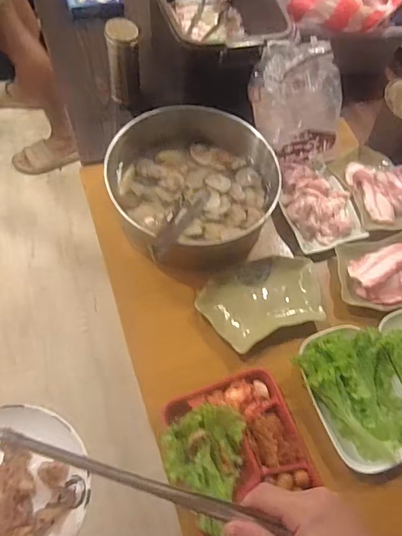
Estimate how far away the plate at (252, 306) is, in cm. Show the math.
Opposite edges: (199, 313), (314, 265)
Physical size: about 21.9 cm
Apparent size = sqrt((314 - 199)^2 + (313 - 265)^2) = 125 px
Focal length: about 440 px
Distance from the camera = focal length * physical size / apparent size = 440 * 21.9 / 125 = 77.1 cm
